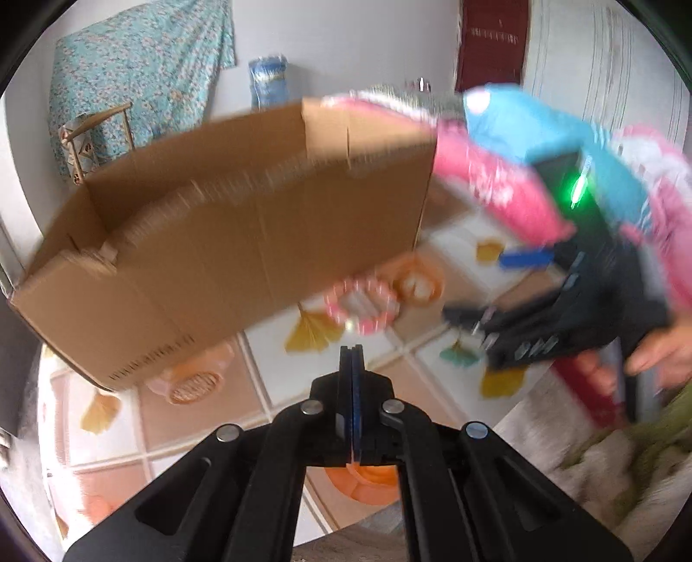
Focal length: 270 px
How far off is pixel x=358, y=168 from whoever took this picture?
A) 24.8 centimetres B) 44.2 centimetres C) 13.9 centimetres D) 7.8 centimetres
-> C) 13.9 centimetres
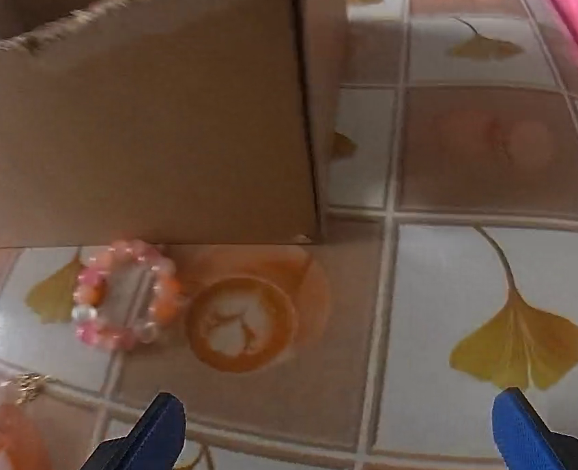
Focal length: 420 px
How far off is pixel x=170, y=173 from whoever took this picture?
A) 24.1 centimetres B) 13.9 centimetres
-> B) 13.9 centimetres
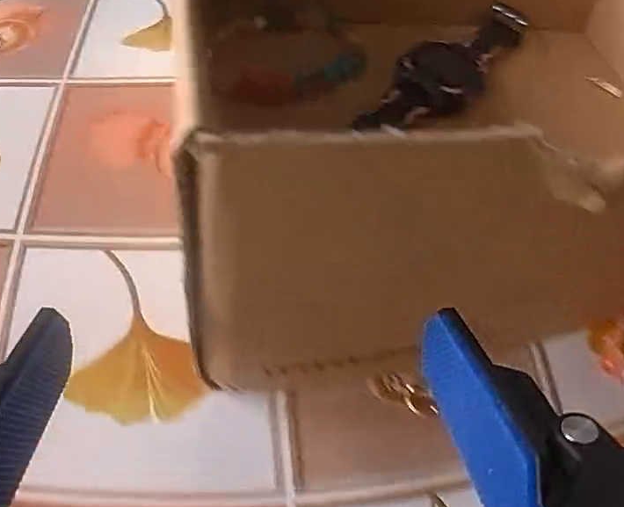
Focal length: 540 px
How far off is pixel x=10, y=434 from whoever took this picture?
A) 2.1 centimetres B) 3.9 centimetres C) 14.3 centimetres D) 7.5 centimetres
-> D) 7.5 centimetres
